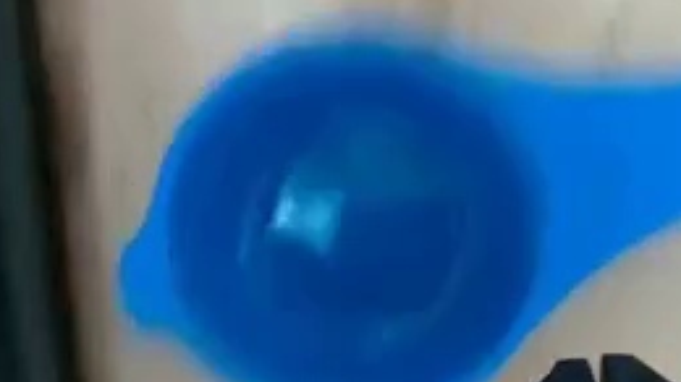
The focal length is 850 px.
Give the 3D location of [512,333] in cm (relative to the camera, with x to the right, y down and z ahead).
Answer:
(3.5, 2.9, 16.9)

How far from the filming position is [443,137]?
188 millimetres

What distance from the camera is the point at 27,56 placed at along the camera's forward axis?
22.4cm

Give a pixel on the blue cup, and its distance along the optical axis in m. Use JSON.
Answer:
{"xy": [349, 244], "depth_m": 0.200}

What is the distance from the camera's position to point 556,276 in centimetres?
17.0

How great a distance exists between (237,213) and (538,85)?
0.07m

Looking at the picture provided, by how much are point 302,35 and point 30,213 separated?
0.251 ft

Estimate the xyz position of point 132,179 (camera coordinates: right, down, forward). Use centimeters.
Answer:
(-4.9, -0.2, 22.4)

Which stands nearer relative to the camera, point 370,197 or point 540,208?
point 540,208

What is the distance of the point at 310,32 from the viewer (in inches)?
8.81

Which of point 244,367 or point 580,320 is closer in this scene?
point 244,367

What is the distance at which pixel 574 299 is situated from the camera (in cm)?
21.6

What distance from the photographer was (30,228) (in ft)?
0.70

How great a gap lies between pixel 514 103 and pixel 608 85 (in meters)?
0.02

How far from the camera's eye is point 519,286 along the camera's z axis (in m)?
0.17

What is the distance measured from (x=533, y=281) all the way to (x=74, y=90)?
0.12 meters

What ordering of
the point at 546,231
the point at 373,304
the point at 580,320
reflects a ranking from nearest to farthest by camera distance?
the point at 546,231, the point at 373,304, the point at 580,320

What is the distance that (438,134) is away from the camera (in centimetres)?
18.9
